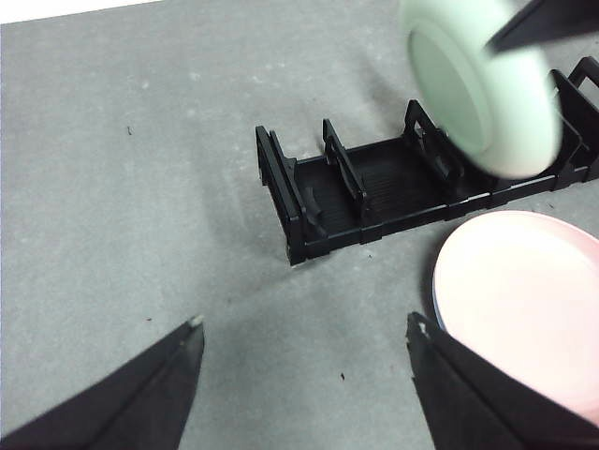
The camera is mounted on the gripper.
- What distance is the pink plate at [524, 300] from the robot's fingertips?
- 34.9 cm.
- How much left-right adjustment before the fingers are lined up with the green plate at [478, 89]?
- Right 11.0 cm.
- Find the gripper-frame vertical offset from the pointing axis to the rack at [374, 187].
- Down 5.3 cm.
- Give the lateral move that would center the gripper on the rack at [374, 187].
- Right 7.4 cm.
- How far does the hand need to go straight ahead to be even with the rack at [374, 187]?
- 34.5 cm.
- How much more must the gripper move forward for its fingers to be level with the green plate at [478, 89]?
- 18.3 cm.
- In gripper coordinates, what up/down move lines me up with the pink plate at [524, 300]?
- Down 13.6 cm.
